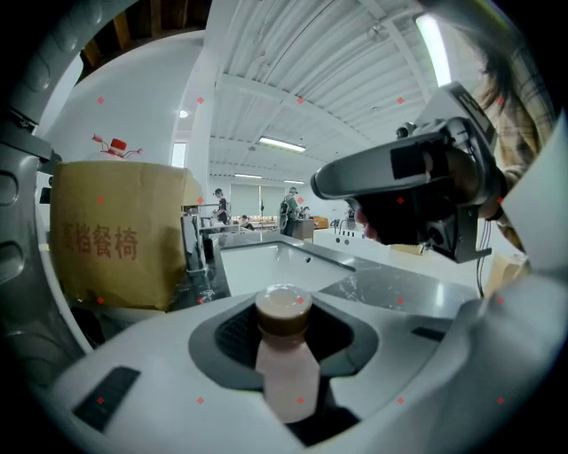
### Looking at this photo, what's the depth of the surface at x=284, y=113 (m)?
2.03 m

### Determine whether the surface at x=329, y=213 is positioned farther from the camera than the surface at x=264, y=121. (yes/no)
Yes

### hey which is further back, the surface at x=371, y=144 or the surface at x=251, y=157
The surface at x=251, y=157

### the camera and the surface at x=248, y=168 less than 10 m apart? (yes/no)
Yes

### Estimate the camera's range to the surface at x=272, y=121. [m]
2.24 m

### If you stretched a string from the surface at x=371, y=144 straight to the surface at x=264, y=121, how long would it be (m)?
2.69 m

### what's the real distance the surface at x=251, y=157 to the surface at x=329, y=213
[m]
3.46 m

